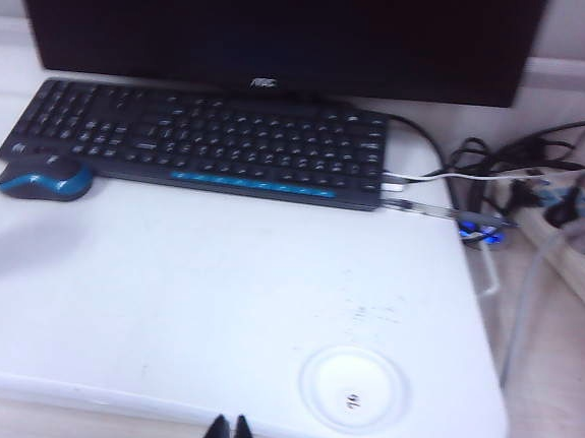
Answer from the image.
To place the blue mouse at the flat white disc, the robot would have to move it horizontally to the right in the image.
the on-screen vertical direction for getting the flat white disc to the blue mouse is up
